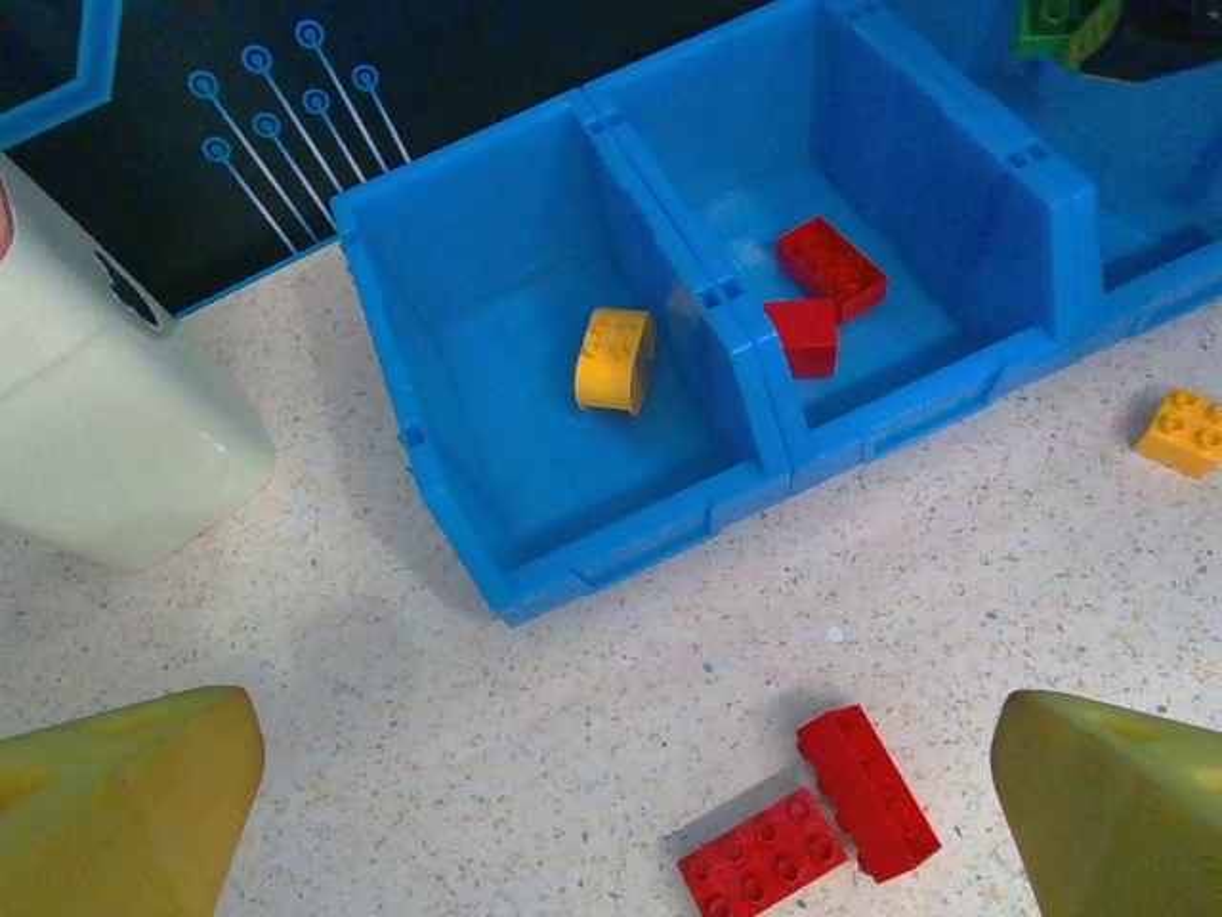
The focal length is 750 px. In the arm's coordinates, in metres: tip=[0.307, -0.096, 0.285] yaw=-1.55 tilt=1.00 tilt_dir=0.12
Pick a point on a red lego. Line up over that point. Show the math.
Red lego: at (881, 812)
Where the gripper would land: (718, 835)
Error right in the image ≈ 0.065 m
Error up in the image ≈ 0.007 m
Image right, in the arm's axes = (cos(yaw), sin(yaw)) = (cos(-1.55), sin(-1.55)) = (0.021, -1.000)
Image up, in the arm's axes = (-sin(yaw), cos(yaw)) = (1.000, 0.021)
Move = error right × image right + error up × image up = 0.065 × (0.021, -1.000) + 0.007 × (1.000, 0.021) = (0.008, -0.065) m
Goal = tip + move = (0.307, -0.096) + (0.008, -0.065) = (0.315, -0.161) m
Length of the move = √(0.008² + (-0.065)²) = 0.065 m
Lined up to begin with (within 0.02 m)? 0.065 ≥ 0.02, so no
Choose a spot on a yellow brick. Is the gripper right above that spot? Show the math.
Yellow brick: at (1180, 438)
Where the gripper would land: (718, 835)
Error right in the image ≈ 0.232 m
Error up in the image ≈ 0.168 m
Image right, in the arm's axes = (cos(yaw), sin(yaw)) = (cos(-1.55), sin(-1.55)) = (0.021, -1.000)
Image up, in the arm's axes = (-sin(yaw), cos(yaw)) = (1.000, 0.021)
Move = error right × image right + error up × image up = 0.232 × (0.021, -1.000) + 0.168 × (1.000, 0.021) = (0.173, -0.228) m
Goal = tip + move = (0.307, -0.096) + (0.173, -0.228) = (0.480, -0.324) m
Length of the move = √(0.173² + (-0.228)²) = 0.286 m
Lined up (within 0.02 m)? 0.286 ≥ 0.02, so no
